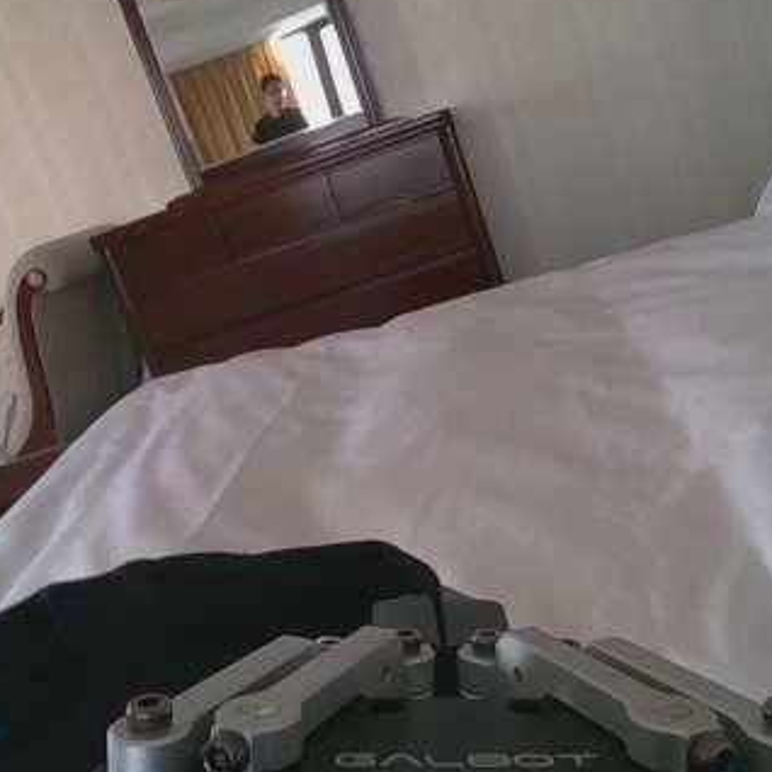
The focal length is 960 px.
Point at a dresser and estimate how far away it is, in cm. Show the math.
Pixel: (353, 231)
Endpoints: (117, 290), (475, 199)
Apparent size = sqrt((475 - 117)**2 + (290 - 199)**2) = 369 px
Actual size ~ 114.9 cm
Distance from the camera = focal length * actual size / apparent size = 960 * 114.9 / 369 = 298.9 cm
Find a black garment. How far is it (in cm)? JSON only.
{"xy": [270, 129], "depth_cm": 324.2}
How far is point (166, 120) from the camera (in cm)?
323.2
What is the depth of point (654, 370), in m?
0.794
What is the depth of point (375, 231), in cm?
286.2
